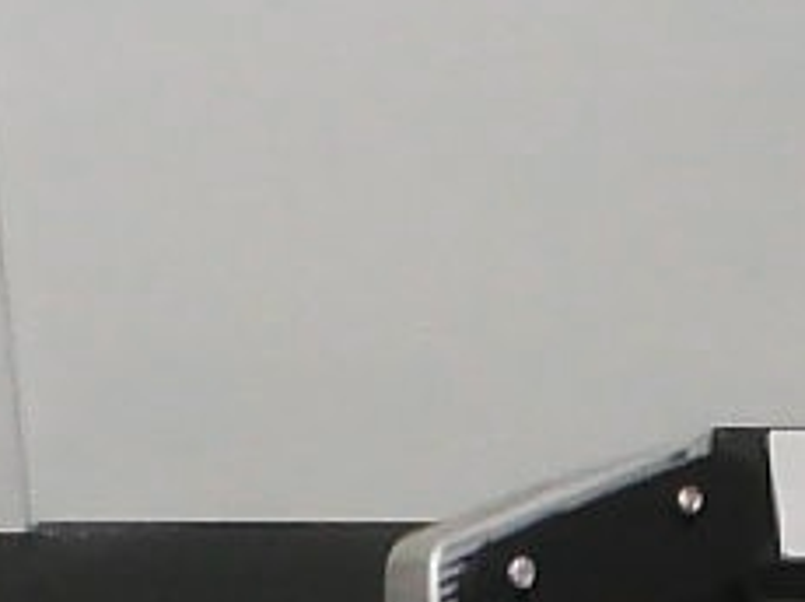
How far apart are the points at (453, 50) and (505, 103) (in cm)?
4.2
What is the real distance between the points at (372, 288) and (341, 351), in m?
0.047
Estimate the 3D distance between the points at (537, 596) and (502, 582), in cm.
0.7
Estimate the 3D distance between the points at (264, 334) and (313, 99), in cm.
14.7
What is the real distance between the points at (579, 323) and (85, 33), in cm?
32.8
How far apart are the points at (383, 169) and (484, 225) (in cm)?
6.7
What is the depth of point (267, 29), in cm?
95.1
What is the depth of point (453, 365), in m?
1.037
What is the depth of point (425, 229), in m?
1.001
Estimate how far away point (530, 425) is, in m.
1.052
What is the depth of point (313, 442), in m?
1.062
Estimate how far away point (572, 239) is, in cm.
100.1
